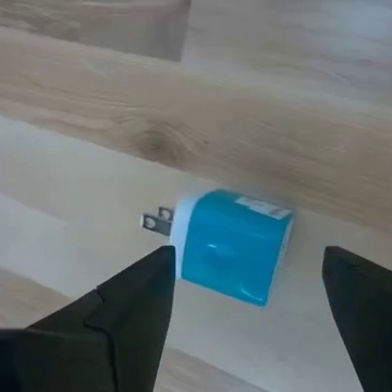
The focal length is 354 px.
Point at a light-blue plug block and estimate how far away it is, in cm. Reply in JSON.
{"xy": [232, 244], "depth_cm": 12.2}
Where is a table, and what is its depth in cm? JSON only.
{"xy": [390, 129], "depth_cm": 12.6}
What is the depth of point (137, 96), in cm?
15.8
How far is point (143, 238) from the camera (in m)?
0.171
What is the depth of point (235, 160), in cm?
14.8
